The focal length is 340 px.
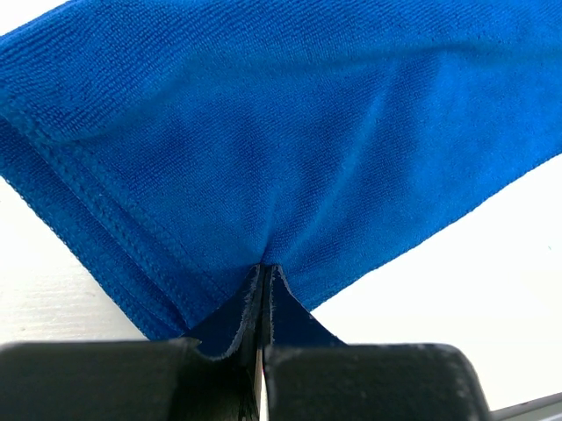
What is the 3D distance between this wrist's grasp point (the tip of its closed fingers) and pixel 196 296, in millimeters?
32

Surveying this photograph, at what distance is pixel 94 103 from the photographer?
0.351 ft

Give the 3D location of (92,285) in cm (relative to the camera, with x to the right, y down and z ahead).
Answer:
(-7.7, 2.9, 13.4)

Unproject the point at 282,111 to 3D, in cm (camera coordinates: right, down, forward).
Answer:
(-0.2, -3.9, 13.1)

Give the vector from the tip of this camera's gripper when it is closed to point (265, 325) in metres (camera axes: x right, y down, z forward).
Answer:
(0.003, 0.003, -0.064)

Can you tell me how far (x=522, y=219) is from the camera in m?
0.204

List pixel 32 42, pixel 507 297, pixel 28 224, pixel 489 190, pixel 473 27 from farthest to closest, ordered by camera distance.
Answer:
pixel 507 297, pixel 489 190, pixel 473 27, pixel 28 224, pixel 32 42

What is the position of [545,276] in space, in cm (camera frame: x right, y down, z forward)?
(17.2, 4.2, 22.5)

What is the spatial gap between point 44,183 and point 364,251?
0.425 ft

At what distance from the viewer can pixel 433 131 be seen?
0.156 meters

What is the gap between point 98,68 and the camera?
0.348ft

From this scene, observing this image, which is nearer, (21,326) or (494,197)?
(21,326)

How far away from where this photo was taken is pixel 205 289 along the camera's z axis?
0.446ft

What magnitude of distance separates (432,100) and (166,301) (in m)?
0.141

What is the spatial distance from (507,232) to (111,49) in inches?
8.64

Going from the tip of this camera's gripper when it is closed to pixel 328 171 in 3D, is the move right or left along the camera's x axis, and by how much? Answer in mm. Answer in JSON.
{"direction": "right", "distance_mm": 26}

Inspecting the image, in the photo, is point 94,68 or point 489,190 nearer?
point 94,68

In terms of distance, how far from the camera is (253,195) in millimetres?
134

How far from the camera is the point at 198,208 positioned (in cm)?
12.9

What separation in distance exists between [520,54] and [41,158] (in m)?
0.208

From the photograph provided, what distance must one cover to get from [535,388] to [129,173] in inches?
12.27

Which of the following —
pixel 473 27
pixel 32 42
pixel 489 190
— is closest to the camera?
pixel 32 42

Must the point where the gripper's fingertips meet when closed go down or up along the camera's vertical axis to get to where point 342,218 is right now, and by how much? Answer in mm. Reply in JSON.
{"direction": "up", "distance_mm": 22}

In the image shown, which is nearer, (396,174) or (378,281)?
(396,174)

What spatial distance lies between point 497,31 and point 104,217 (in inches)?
7.14

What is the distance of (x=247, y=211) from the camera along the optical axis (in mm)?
135

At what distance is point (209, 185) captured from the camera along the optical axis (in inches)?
5.05
